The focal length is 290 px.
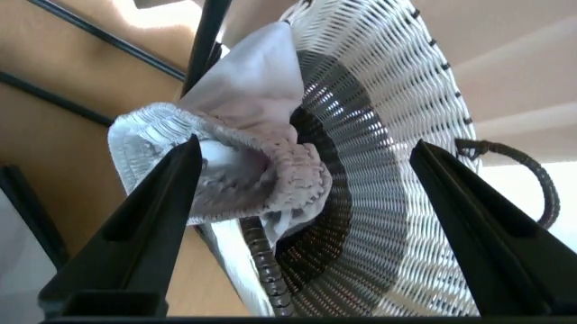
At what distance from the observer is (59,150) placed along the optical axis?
1.669 ft

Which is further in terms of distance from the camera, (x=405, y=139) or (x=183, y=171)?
(x=405, y=139)

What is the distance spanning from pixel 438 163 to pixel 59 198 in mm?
609

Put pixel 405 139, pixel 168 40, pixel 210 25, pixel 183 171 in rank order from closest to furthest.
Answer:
pixel 183 171 → pixel 210 25 → pixel 405 139 → pixel 168 40

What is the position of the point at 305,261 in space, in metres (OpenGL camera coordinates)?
(0.037, -0.201, -0.594)

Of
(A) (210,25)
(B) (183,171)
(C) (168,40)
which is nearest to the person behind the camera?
(B) (183,171)

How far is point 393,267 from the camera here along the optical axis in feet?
1.52

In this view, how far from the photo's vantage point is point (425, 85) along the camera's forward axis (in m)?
0.36

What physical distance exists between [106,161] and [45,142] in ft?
0.32

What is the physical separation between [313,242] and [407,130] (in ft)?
0.99

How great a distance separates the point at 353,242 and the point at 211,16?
44.4 cm

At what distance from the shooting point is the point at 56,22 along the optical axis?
0.50m

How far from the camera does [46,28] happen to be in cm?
49.7

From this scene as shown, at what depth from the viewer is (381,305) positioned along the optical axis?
444 mm

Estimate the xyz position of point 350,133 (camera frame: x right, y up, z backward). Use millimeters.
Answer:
(115, 52, -533)

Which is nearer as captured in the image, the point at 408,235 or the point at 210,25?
the point at 210,25

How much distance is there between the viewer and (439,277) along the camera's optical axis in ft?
1.30

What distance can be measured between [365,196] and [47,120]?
1.905 ft

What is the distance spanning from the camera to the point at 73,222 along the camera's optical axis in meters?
0.52

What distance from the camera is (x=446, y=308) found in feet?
1.24

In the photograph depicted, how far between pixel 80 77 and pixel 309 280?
559 millimetres

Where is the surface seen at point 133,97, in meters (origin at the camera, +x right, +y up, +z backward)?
(-0.292, 0.124, -0.554)

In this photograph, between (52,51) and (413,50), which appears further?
(52,51)
